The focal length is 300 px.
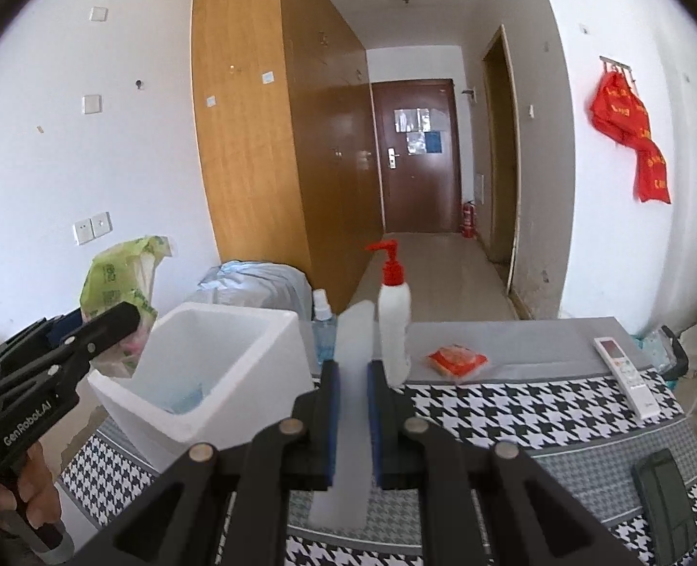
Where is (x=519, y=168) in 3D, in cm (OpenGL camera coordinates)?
(114.0, 77.9, -163.7)

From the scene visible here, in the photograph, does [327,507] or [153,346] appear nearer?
[327,507]

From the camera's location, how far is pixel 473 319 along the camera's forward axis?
72.17 inches

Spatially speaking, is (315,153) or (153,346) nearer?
(153,346)

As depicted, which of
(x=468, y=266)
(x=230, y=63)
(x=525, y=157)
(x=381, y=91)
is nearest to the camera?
(x=230, y=63)

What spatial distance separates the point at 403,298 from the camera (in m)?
0.35

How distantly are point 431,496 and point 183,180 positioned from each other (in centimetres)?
162.8

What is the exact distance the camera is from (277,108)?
120.3 cm

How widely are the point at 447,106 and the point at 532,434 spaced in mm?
3749

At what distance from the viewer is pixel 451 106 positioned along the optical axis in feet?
9.84

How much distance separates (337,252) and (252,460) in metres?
1.90

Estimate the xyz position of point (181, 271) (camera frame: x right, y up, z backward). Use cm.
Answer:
(-84.7, 6.5, -132.6)

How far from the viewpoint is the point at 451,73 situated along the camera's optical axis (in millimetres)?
2807

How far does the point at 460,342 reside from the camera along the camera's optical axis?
0.46 meters

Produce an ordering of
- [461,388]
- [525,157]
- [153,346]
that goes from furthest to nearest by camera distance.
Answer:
[525,157] → [461,388] → [153,346]

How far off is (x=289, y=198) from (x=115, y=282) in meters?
1.33

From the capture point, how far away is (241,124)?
126.8 cm

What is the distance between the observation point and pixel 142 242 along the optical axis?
0.15 metres

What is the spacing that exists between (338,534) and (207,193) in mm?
1668

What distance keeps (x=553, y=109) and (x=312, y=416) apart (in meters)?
1.59

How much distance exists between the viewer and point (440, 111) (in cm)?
306.6

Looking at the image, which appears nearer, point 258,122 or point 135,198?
point 135,198

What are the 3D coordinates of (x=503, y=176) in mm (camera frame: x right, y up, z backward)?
(1368, 960, -2244)
